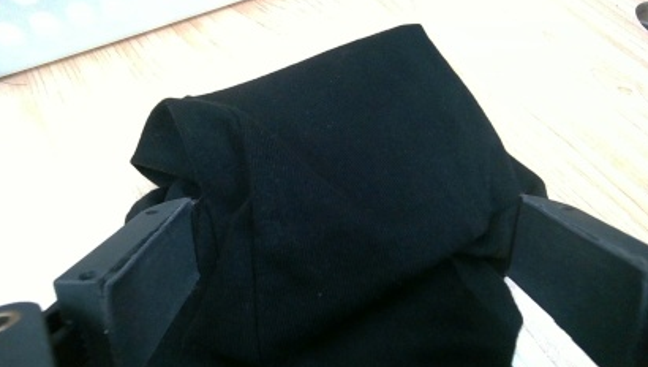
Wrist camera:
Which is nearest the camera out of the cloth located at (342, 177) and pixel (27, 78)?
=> the cloth located at (342, 177)
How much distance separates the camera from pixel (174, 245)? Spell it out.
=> eight centimetres
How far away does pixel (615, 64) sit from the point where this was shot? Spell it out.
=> twenty-three centimetres
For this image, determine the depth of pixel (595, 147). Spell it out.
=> nineteen centimetres
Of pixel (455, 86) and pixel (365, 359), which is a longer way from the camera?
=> pixel (455, 86)
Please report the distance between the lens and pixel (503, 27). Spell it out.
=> twenty-three centimetres
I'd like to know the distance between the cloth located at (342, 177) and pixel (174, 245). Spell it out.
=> five centimetres
